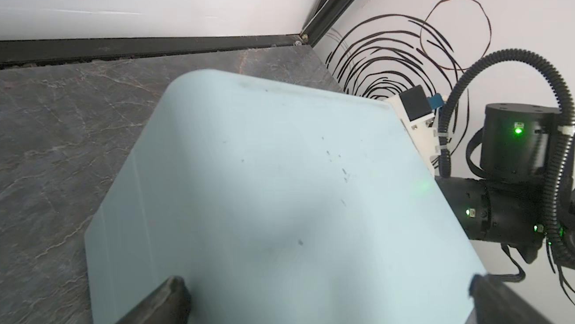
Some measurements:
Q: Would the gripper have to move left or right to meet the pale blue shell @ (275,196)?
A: left
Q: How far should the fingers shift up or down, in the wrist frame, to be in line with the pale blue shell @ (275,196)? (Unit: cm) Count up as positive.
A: 1.9
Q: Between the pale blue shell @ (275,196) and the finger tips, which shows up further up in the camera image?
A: the pale blue shell @ (275,196)
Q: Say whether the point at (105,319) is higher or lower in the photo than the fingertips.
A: lower
